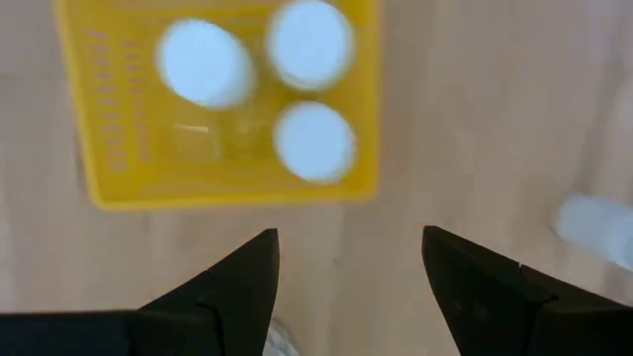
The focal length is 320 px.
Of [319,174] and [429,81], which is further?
[429,81]

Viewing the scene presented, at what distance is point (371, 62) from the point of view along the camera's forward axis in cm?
17.2

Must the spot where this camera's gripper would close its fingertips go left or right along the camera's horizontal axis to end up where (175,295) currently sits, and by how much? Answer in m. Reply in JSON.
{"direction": "left", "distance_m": 0.039}

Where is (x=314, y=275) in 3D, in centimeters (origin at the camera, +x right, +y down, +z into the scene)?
(-0.4, 7.4, 25.0)

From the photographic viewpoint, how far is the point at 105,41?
178 millimetres

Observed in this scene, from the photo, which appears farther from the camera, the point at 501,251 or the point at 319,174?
the point at 501,251

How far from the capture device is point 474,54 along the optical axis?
8.85 inches

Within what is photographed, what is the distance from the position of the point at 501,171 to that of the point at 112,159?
0.27m

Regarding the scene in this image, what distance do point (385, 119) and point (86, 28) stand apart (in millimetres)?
184

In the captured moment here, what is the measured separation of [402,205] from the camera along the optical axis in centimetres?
24.4

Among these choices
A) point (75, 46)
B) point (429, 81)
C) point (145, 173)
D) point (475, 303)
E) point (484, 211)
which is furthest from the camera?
point (484, 211)

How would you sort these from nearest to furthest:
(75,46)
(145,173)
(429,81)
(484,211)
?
(75,46), (145,173), (429,81), (484,211)

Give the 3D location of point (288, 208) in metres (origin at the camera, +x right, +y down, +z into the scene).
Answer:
(-0.023, 0.020, 0.237)

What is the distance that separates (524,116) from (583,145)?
0.186 feet

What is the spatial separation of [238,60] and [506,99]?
0.639 ft

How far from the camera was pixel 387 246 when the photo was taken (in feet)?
0.82

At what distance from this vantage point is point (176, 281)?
0.793 feet

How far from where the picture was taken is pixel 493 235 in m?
0.26

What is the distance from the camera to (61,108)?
20.9 cm

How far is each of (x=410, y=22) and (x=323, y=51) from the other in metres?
0.10

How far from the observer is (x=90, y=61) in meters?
0.17

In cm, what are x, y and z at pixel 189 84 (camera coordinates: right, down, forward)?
(-6.0, -4.5, 14.8)

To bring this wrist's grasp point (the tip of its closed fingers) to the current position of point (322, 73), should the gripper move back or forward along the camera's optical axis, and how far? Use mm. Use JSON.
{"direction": "forward", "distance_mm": 43}

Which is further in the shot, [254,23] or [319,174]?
[254,23]

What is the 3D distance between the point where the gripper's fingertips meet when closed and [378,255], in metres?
0.15

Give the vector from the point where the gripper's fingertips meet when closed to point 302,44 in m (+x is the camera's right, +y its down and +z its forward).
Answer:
(-0.018, -0.082, 0.038)

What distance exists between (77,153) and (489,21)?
29.8 centimetres
